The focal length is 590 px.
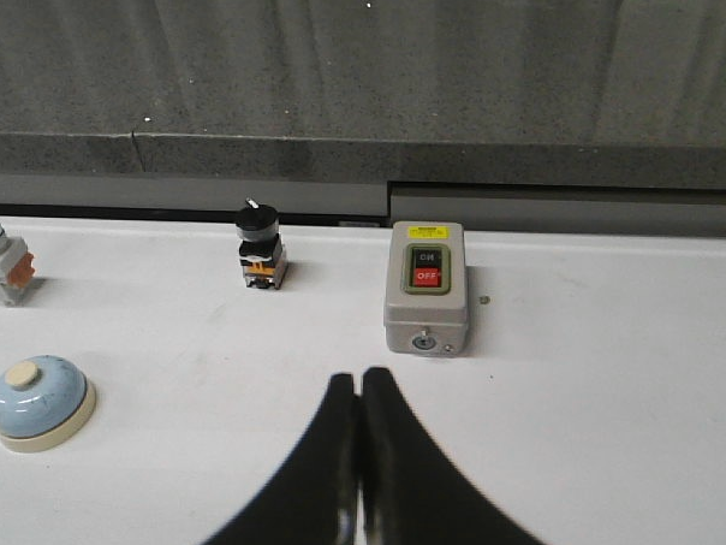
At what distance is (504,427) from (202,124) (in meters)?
0.353

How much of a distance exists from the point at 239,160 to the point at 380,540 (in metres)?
0.474

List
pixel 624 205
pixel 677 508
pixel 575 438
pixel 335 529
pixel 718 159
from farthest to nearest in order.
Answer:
1. pixel 624 205
2. pixel 718 159
3. pixel 575 438
4. pixel 677 508
5. pixel 335 529

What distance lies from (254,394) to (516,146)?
27.9 centimetres

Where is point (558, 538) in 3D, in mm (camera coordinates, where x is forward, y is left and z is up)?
(334, -107, -146)

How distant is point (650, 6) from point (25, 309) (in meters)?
0.755

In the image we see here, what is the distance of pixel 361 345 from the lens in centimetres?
44.5

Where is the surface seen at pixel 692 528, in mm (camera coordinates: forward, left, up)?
(335, -182, -141)

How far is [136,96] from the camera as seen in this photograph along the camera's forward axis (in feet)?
1.857

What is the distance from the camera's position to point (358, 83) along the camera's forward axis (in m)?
0.576

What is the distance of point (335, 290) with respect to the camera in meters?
0.492

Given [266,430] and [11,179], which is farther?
[11,179]

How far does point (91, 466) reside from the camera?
0.377 meters

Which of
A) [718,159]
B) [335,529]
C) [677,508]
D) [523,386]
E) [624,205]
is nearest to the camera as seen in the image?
[335,529]

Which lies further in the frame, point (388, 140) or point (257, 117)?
point (257, 117)

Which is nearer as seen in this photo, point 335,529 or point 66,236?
point 335,529

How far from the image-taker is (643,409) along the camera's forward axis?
394 mm

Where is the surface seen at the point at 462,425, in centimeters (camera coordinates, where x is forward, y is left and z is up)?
(39.0, -6.4, -9.9)

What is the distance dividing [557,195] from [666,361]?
16.4 cm

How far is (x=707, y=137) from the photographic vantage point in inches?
18.53

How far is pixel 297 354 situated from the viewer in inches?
17.38

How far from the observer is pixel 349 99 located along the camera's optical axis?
0.550 m

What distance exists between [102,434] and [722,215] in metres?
0.516
